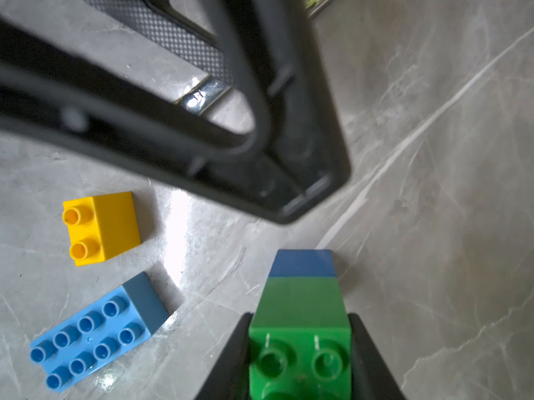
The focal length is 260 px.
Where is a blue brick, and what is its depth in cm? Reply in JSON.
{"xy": [295, 263], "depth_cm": 13.4}
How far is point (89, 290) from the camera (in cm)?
16.1
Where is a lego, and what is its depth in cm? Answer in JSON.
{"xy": [127, 315], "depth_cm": 14.2}
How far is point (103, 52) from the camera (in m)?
0.15
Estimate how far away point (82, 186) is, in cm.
15.8
